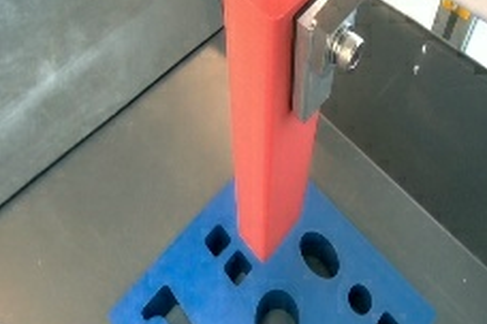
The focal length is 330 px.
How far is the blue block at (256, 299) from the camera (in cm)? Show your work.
Actual span: about 29.5 cm
Endpoints: (122, 299), (421, 299)
Span in the image = 421 - 122 = 299 px
Depth = focal length * actual span / span in the image = 330 * 29.5 / 299 = 32.6 cm
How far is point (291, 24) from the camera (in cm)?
11.4
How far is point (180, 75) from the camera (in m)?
0.545
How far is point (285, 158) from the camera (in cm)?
16.4
